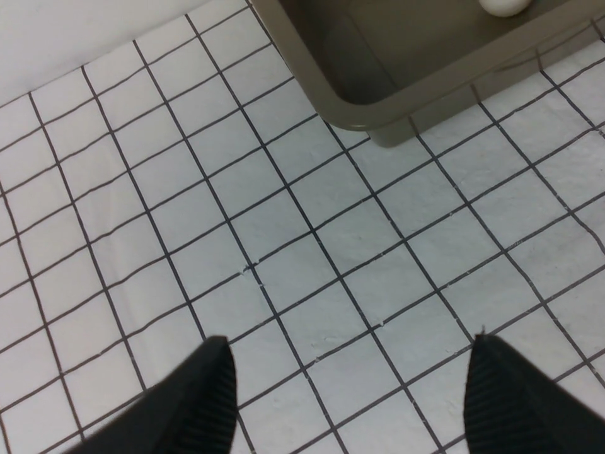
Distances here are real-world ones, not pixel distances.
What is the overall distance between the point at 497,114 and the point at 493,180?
50mm

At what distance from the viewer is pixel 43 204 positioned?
42.4cm

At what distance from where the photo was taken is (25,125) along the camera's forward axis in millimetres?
455

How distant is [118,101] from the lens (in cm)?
44.5

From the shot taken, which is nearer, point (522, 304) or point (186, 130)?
point (522, 304)

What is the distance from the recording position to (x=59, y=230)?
1.353 ft

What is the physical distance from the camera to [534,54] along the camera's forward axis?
35.0 centimetres

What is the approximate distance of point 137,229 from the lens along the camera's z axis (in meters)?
0.40

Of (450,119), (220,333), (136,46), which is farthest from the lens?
(136,46)

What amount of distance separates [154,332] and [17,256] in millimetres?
122

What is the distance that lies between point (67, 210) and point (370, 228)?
0.22 m

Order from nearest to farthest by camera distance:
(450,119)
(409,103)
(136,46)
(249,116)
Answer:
(409,103)
(450,119)
(249,116)
(136,46)

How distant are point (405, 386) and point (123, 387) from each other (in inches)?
6.79

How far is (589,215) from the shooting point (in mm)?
341

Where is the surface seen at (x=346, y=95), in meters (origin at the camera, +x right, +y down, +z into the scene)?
(0.032, -0.093, 0.404)

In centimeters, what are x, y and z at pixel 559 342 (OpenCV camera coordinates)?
(14.7, 6.6, 31.7)

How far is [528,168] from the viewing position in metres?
0.36

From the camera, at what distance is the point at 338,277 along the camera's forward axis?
1.167 ft

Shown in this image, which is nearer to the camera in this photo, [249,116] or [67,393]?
[67,393]

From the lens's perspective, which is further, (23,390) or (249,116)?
(249,116)

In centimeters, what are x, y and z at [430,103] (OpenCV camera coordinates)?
(6.7, -6.5, 29.6)

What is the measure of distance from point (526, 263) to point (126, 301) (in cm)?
25.5

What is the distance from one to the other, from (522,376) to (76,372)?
0.34m
